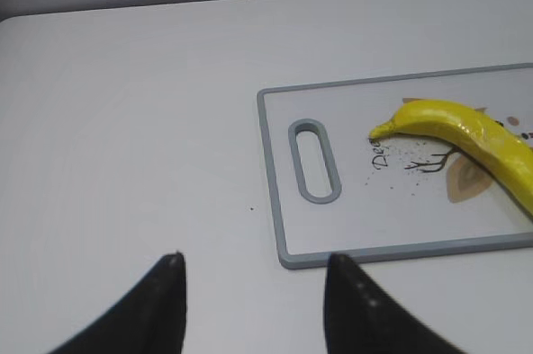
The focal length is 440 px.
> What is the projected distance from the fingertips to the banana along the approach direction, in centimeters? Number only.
27.5
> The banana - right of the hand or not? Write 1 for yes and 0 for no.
1
